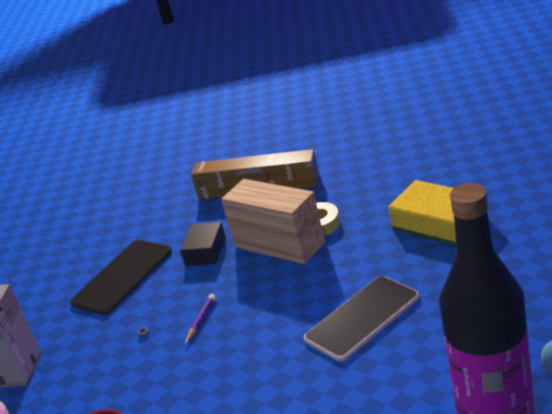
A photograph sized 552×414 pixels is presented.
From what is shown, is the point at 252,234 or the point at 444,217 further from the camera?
the point at 252,234

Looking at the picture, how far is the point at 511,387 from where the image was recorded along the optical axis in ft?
2.800

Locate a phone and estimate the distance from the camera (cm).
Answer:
[121,277], 131.9 cm

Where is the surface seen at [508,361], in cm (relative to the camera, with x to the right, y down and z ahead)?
(21.0, 14.0, 83.6)

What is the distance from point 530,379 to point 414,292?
0.288m

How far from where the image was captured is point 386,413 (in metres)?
1.002

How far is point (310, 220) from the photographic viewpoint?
1.256m

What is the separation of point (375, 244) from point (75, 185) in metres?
0.598

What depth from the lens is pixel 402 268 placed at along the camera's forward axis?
1.208 meters

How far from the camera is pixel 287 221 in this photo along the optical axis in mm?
1232

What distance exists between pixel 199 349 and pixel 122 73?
3.199 ft

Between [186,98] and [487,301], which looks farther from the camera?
[186,98]

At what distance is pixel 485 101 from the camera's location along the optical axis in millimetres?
1535

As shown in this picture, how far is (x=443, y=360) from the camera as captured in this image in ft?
3.445

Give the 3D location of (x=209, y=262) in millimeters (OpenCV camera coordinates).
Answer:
(-95, 79, 1310)

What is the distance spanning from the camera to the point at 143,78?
1.936 meters

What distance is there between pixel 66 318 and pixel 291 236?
33.1cm
